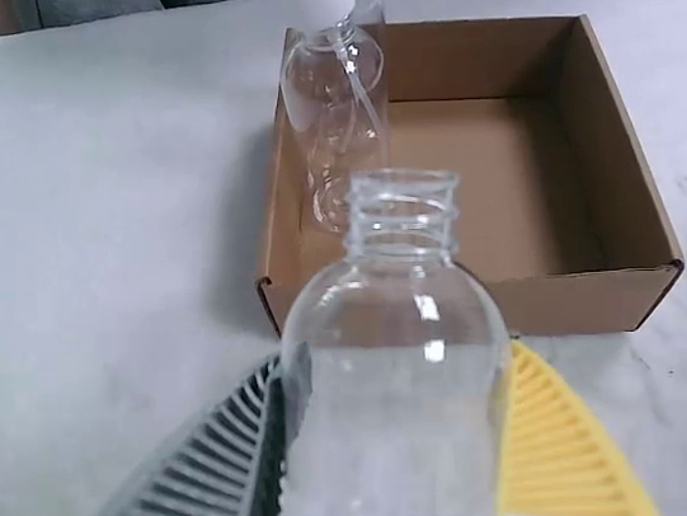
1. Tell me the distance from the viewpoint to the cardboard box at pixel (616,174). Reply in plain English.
Depth: 9.4 inches.
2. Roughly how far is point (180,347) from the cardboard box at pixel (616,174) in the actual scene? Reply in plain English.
Somewhere around 7.9 inches.
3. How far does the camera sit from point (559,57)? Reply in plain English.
Maybe 11.7 inches.
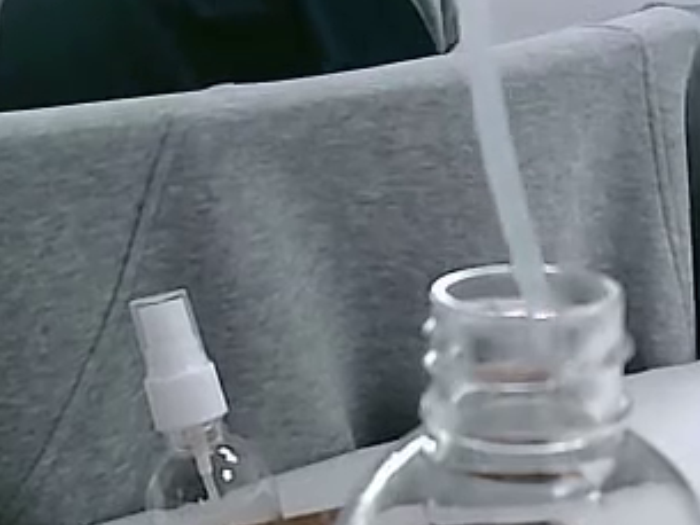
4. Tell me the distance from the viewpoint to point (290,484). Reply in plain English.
Depth: 19.0 inches.
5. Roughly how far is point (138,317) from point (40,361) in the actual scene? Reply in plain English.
Somewhere around 5.8 inches.
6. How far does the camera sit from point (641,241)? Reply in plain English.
Maybe 20.6 inches.
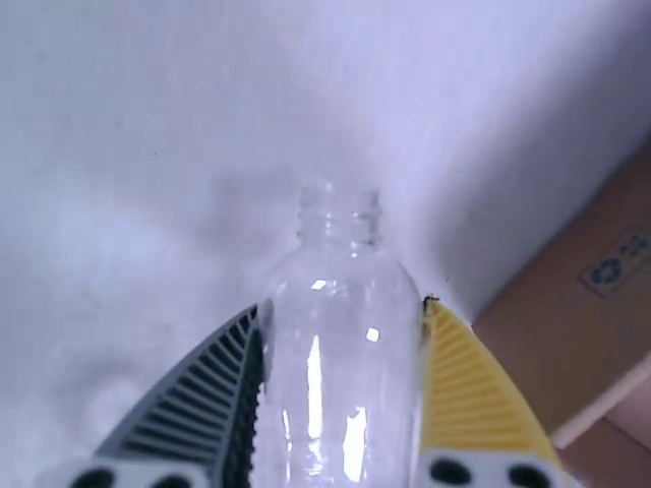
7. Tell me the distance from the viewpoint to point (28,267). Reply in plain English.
Depth: 5.2 inches.
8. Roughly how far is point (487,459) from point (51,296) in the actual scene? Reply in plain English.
Somewhere around 4.8 inches.
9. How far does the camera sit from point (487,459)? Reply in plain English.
Maybe 3.1 inches.
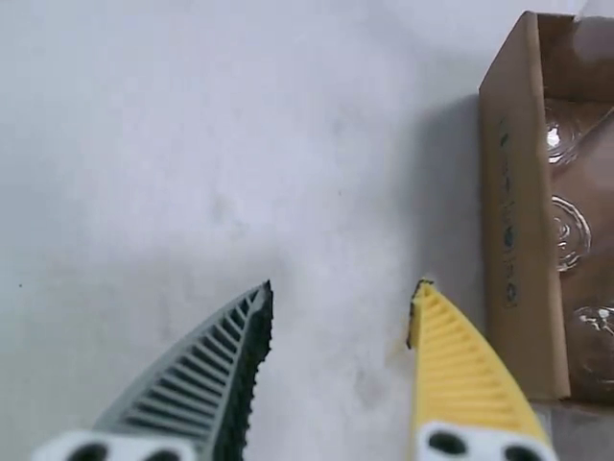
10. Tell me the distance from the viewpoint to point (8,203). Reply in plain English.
Depth: 8.1 inches.
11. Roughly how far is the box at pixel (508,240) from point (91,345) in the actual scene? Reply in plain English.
Somewhere around 6.9 inches.
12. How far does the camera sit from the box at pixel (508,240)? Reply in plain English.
Maybe 6.7 inches.
